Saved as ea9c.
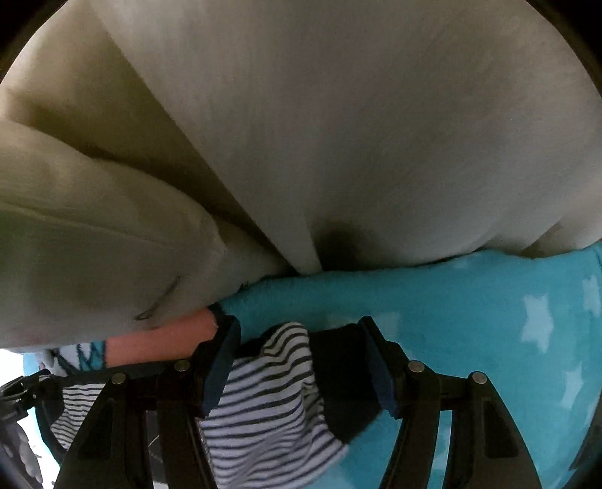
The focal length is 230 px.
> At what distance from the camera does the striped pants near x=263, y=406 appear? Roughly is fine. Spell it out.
Ninety-seven millimetres.
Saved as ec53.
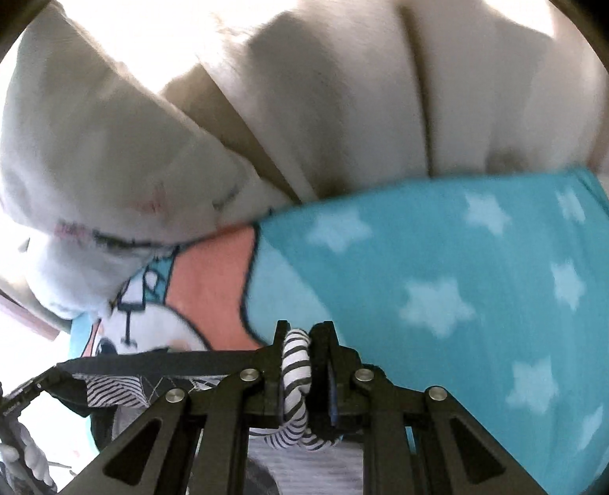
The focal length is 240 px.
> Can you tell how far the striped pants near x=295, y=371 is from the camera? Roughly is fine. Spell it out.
Eighty millimetres.
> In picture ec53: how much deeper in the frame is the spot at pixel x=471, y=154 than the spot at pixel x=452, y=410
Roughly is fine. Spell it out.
One hundred sixty millimetres.
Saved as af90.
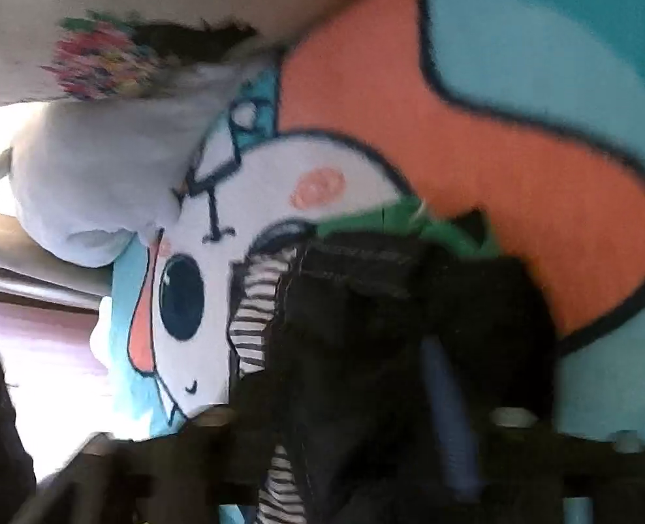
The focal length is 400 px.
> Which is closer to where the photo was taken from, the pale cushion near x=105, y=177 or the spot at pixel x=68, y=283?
The pale cushion near x=105, y=177.
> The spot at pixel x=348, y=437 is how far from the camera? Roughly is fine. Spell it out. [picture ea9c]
Ninety-eight millimetres.
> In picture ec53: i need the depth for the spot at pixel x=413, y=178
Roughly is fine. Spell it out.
Two hundred thirty-three millimetres.
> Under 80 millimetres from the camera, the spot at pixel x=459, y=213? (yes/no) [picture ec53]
No.
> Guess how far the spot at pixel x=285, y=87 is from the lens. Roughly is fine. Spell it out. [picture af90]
Two hundred seventy-five millimetres.
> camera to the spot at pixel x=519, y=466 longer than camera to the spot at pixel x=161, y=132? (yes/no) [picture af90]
No.
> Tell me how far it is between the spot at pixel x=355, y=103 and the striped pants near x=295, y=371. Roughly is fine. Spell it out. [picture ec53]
Two hundred one millimetres.
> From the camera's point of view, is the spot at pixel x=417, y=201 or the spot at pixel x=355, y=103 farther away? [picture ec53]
The spot at pixel x=417, y=201.
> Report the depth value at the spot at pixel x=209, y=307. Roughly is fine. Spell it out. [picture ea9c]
One hundred forty-six millimetres.
